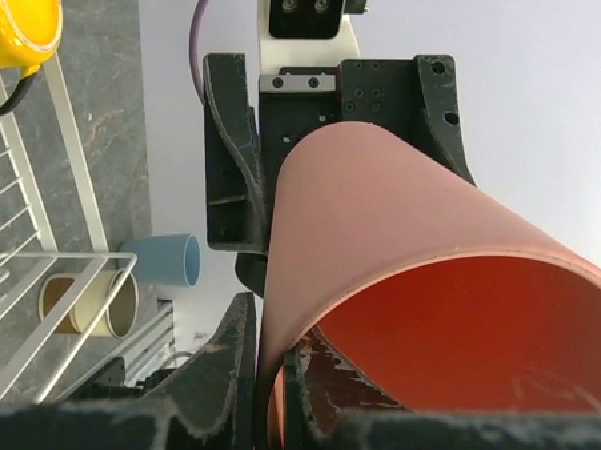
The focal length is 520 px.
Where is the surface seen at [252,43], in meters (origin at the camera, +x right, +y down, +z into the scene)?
(-0.079, -0.299, 0.851)

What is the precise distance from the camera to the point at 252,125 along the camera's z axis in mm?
249

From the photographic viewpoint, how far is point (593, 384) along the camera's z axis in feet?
0.41

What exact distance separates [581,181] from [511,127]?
142 millimetres

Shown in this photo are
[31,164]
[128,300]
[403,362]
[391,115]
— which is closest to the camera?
[403,362]

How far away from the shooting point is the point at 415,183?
0.13 meters

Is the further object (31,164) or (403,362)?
(31,164)

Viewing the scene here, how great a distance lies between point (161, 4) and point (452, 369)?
847 mm

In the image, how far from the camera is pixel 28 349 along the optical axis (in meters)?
0.36

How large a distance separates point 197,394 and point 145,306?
80.9cm

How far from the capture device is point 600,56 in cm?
81.1

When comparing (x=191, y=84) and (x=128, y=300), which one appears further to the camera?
(x=191, y=84)

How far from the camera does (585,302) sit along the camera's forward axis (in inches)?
4.78

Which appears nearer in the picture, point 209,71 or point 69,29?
point 209,71

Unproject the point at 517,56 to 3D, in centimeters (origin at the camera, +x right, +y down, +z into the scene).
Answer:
(33.8, -26.3, 82.2)

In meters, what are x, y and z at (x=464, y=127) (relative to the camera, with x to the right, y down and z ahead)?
(0.262, -0.157, 0.844)

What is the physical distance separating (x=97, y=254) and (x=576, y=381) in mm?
423

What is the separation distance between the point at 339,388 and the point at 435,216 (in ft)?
0.15

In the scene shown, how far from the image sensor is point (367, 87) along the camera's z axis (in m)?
0.28

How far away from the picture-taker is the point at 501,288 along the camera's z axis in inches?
5.98

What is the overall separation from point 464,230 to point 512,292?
59mm

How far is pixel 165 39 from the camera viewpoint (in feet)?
2.80

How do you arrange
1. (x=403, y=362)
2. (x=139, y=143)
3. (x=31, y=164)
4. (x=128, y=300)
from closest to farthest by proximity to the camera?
(x=403, y=362) < (x=31, y=164) < (x=128, y=300) < (x=139, y=143)
